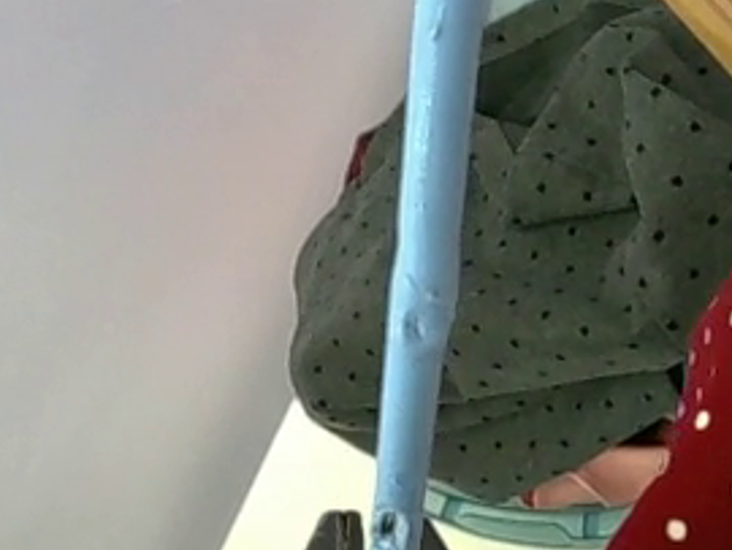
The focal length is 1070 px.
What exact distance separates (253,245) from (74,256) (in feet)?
0.519

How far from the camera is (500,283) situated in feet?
1.687

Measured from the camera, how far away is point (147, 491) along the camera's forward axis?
88.7 cm

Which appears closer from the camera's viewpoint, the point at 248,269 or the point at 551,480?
the point at 551,480

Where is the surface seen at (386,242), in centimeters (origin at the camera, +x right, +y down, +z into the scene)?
(1.2, -1.7, 60.4)

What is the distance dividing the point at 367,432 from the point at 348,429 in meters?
0.012

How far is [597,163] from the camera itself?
499 millimetres

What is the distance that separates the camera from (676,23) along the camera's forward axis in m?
0.487

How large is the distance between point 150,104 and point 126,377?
215mm

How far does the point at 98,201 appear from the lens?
2.670ft

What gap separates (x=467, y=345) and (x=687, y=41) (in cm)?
16.8

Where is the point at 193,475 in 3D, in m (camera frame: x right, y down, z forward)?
(-0.149, 0.175, 0.914)

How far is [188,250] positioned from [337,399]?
1.073 ft

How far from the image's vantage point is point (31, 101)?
76.9 centimetres

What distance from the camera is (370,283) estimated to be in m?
0.577

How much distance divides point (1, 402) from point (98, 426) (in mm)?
84

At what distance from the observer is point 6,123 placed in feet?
2.494

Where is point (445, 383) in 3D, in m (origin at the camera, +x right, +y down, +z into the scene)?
(0.041, 0.057, 0.545)

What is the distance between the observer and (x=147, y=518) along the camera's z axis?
35.13 inches
